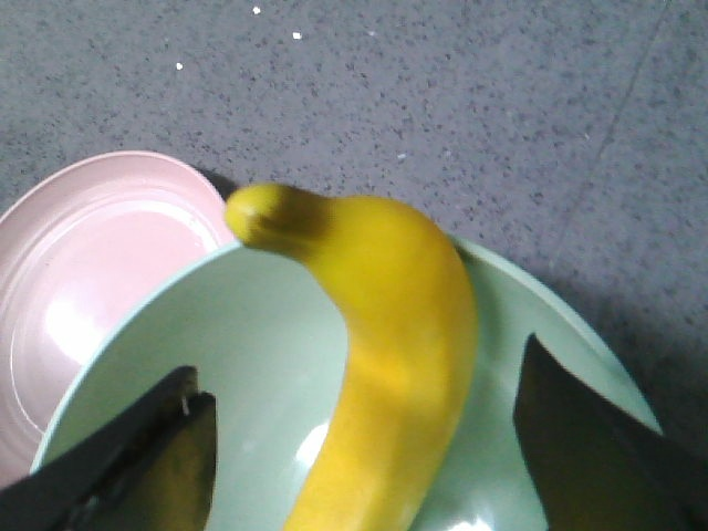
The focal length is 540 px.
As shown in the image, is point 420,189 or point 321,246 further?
point 420,189

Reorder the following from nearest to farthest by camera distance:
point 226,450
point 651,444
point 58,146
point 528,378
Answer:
1. point 651,444
2. point 528,378
3. point 226,450
4. point 58,146

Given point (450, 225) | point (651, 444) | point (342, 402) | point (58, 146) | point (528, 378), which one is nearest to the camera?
point (651, 444)

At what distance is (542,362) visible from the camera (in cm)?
10.9

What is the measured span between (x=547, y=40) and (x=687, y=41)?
6.8 cm

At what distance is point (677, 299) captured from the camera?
0.765 ft

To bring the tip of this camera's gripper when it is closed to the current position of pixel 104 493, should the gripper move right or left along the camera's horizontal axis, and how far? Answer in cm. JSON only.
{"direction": "left", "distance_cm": 3.5}

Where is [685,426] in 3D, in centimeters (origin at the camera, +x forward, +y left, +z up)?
(21.5, -13.1, -6.8)

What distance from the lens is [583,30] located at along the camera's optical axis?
298 millimetres

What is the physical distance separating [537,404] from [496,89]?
0.233 m

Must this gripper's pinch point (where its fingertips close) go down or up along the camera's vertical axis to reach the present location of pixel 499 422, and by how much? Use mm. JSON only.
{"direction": "down", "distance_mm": 33}

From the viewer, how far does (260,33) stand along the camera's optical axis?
14.67 inches

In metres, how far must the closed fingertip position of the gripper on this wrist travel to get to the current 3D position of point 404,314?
0.035

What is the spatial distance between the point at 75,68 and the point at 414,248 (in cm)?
38.7

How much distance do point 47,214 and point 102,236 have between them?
41 millimetres

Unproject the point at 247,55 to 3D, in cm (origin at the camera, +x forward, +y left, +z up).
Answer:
(36.8, 6.9, 13.2)

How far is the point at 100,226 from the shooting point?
0.342 metres

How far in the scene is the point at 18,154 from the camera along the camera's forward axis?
401mm

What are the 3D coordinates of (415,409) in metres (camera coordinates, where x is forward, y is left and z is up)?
(0.168, -0.020, -0.048)

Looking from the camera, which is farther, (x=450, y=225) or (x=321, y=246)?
(x=450, y=225)

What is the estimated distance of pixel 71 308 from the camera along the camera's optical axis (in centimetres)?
32.7

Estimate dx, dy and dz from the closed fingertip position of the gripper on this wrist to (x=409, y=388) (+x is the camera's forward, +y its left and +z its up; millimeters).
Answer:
(47, -15, -9)

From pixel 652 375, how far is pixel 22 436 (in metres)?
0.316

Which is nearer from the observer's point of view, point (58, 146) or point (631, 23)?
point (631, 23)

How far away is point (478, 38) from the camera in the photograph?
317mm

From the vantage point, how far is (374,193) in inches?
11.71

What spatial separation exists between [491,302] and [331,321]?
7.7 cm
